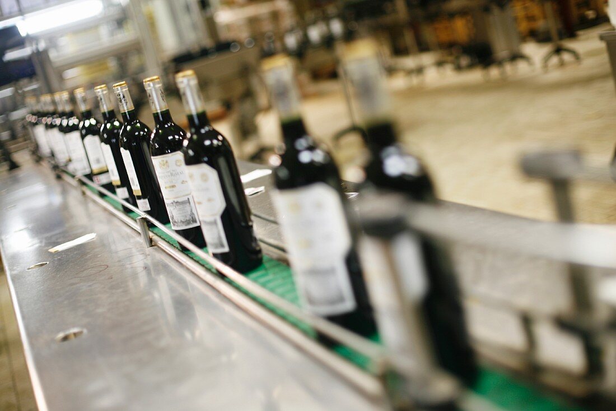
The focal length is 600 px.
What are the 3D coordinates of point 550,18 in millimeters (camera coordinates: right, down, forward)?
(2719, -2088, 6723)

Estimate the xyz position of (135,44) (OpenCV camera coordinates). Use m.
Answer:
(-1.42, -1.32, 4.95)

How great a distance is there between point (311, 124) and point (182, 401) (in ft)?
25.1

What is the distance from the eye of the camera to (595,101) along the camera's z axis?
183 inches

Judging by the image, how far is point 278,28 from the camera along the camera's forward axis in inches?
535

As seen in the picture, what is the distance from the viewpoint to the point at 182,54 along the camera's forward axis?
568cm

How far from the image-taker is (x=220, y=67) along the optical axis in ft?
18.1

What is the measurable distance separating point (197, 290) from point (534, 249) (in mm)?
727

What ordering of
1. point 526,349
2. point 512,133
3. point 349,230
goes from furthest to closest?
1. point 512,133
2. point 349,230
3. point 526,349

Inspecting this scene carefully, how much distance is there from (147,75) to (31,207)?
10.9 feet

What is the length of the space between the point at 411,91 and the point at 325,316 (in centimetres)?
813

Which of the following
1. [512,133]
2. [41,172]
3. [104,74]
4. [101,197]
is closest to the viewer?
[101,197]

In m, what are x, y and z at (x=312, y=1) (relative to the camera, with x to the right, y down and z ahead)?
(0.11, -4.63, 13.68)

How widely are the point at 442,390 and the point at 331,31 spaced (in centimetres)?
635

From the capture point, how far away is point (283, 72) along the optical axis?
64cm

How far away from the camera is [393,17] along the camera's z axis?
31.4 feet

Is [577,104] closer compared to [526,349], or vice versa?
[526,349]

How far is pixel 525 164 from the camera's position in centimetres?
52

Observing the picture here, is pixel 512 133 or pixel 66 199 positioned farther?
pixel 512 133

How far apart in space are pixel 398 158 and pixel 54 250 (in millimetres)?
1293

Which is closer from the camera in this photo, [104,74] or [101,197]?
[101,197]

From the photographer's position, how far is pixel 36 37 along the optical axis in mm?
4602

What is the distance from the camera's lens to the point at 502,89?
6.48 m
